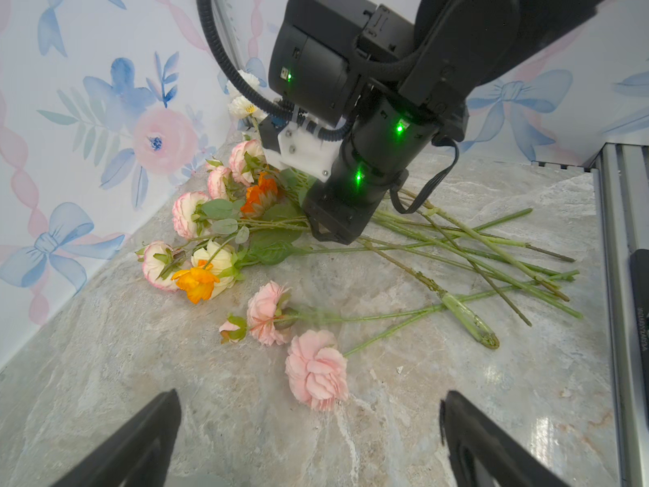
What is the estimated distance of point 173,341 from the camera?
14.45 inches

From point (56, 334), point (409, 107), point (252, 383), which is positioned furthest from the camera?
point (56, 334)

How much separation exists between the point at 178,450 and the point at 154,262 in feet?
0.757

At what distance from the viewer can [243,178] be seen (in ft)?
1.587

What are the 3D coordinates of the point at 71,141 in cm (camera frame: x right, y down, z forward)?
(-41.1, -15.5, 42.1)

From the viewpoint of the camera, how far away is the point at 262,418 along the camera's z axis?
0.971 feet

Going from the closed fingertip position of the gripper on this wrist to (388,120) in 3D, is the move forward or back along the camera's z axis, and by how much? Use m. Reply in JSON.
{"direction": "forward", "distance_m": 0.102}

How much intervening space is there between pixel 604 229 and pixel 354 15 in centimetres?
42.1

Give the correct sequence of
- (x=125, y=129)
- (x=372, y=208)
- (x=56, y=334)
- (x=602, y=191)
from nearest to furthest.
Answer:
(x=372, y=208) < (x=56, y=334) < (x=602, y=191) < (x=125, y=129)

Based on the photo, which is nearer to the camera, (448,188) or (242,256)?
(242,256)

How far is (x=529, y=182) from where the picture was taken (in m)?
0.444

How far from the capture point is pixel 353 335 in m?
0.337

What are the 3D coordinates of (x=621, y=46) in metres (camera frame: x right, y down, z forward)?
(0.386, -0.240, 0.387)

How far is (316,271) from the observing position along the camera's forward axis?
15.87 inches

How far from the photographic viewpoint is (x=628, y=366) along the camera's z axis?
0.285 m

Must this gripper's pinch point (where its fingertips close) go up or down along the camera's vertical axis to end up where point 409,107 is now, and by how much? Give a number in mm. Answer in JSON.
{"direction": "up", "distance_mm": 137}

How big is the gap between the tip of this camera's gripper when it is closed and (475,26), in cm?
17.3

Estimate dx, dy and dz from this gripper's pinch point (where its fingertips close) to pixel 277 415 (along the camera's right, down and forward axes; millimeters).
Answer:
(-46, 125, 203)

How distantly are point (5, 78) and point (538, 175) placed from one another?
2.547ft

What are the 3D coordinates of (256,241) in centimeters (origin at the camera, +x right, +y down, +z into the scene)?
(-10.4, -0.2, 40.8)

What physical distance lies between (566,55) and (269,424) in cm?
60.3

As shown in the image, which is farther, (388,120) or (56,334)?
(56,334)

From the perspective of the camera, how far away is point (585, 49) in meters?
0.402

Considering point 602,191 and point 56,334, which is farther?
point 602,191

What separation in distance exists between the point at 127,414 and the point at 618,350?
0.548 metres

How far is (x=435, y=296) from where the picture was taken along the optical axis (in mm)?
354

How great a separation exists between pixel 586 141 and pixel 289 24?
0.541 metres
